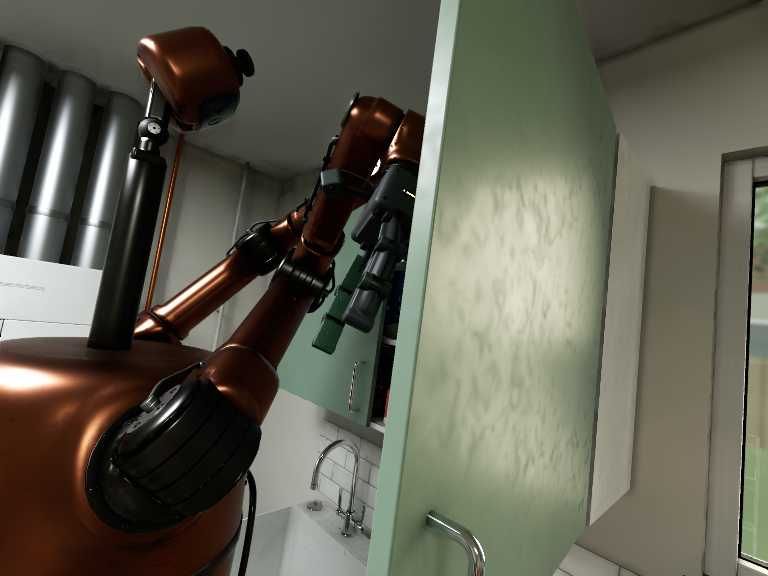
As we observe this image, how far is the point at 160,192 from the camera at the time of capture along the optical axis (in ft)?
1.79

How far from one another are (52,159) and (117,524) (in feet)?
5.49

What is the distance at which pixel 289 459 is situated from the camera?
1.83 m

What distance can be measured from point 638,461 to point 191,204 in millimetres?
2204

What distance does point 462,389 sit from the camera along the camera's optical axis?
273 millimetres

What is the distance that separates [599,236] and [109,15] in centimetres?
153.7

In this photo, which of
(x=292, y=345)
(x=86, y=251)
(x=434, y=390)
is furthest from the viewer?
(x=86, y=251)

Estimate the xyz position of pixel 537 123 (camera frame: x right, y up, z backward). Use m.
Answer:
(0.157, 0.168, -0.370)

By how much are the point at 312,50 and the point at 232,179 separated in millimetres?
1204

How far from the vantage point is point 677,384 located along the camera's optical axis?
2.669ft

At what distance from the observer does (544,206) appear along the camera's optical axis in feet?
1.30

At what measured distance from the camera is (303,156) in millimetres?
1972

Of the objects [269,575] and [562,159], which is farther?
[269,575]

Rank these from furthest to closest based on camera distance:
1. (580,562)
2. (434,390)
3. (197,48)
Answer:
(580,562)
(197,48)
(434,390)

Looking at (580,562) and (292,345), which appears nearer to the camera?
(580,562)

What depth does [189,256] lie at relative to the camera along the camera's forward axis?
2.00 metres

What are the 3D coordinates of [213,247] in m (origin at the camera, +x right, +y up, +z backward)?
(-0.986, 0.234, -2.092)

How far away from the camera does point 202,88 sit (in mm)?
528

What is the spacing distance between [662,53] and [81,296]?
205.1 cm

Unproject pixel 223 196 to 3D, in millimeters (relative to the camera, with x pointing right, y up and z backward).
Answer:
(-942, 537, -2123)

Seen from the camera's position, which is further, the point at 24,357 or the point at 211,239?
the point at 211,239

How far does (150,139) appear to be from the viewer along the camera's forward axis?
53.5 cm

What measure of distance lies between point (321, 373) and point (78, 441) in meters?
0.89
